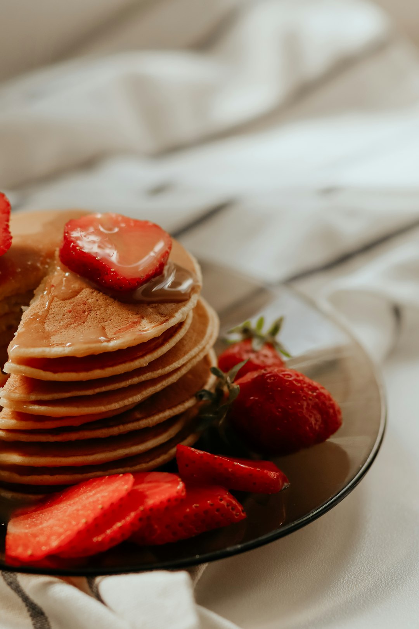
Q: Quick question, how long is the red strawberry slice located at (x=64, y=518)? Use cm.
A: 4.3 cm
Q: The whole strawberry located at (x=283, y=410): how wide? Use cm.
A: 2.9 cm
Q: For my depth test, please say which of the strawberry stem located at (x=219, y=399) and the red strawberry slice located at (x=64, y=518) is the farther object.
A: The strawberry stem
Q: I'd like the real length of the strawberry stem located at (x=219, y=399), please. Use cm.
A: 2.7 cm
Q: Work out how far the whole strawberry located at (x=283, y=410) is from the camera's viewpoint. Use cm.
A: 35.8 cm
